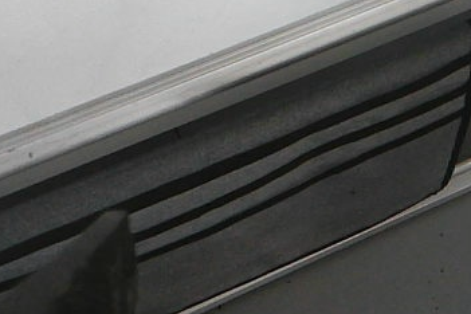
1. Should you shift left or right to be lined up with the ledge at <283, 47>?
Left
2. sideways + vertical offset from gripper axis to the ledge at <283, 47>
Left: 1.0 centimeters and down: 3.1 centimeters
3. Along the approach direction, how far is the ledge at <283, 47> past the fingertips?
21.4 centimeters
